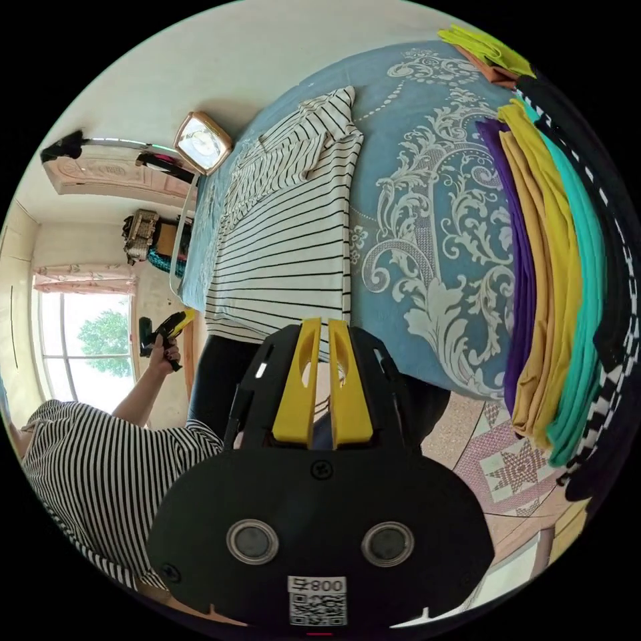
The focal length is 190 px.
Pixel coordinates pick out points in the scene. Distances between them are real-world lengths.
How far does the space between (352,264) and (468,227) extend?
188 millimetres

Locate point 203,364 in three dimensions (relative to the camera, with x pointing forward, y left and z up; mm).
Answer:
(601, 443, -134)

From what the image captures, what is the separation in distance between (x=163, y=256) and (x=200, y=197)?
1.96 meters

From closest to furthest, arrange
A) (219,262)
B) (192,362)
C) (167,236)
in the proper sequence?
(219,262), (167,236), (192,362)

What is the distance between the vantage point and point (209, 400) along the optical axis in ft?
1.78

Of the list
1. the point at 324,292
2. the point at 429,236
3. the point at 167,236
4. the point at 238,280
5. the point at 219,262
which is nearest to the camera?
the point at 429,236

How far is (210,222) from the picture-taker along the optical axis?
861 millimetres

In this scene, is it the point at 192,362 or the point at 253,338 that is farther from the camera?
the point at 192,362

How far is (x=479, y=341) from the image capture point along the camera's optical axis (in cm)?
17.8

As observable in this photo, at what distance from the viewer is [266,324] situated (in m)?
0.44

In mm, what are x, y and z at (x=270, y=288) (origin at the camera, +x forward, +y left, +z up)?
(430, 125, 95)

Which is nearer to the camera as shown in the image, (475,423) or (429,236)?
(429,236)

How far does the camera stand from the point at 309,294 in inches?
13.67

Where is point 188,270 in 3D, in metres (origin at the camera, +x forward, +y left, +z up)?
(1.101, 0.964, 0.414)

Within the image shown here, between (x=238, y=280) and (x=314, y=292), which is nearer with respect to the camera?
(x=314, y=292)

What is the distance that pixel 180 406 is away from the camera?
3354 mm

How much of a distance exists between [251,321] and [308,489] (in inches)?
19.43

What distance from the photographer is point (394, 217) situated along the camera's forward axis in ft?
0.82

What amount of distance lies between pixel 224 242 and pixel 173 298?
11.760 feet

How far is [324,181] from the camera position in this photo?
0.32 meters

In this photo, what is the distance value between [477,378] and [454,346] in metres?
0.05

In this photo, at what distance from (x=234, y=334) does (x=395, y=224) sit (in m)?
0.59

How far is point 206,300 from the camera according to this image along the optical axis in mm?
705
